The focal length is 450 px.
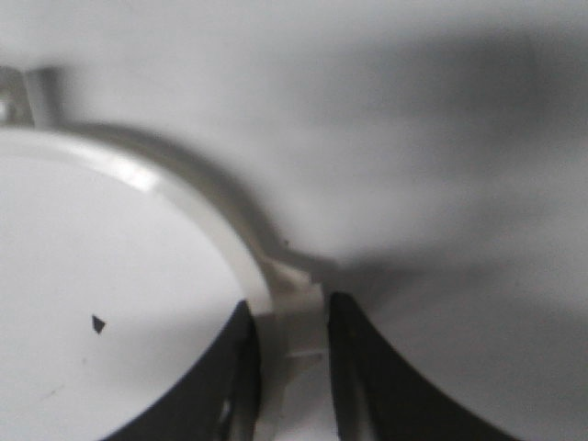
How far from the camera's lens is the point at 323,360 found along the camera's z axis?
13.6 cm

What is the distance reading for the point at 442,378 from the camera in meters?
0.14

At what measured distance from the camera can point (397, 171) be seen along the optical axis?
0.13 metres

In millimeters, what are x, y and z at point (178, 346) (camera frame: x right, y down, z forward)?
(-34, 41, 137)

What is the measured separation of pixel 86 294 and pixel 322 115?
3.41 inches

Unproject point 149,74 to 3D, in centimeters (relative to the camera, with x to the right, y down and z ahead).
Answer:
(-3.8, -3.7, 12.3)

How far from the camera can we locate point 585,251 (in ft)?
0.43

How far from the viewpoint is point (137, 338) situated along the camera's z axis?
137mm

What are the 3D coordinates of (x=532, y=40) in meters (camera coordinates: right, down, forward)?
(0.064, -0.045, 0.121)

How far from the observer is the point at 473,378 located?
137 mm

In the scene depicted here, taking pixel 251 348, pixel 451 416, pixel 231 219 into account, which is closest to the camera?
pixel 451 416

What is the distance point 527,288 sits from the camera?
0.13 meters

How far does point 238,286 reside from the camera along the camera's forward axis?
13.3cm

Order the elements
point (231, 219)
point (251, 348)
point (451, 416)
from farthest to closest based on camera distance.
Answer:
point (231, 219) > point (251, 348) > point (451, 416)

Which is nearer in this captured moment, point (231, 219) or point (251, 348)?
point (251, 348)

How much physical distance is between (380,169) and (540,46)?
0.05m

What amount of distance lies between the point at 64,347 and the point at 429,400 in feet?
0.37

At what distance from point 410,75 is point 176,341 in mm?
102

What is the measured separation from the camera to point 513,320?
0.13m

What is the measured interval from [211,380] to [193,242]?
0.194 ft

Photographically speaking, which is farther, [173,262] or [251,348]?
[173,262]
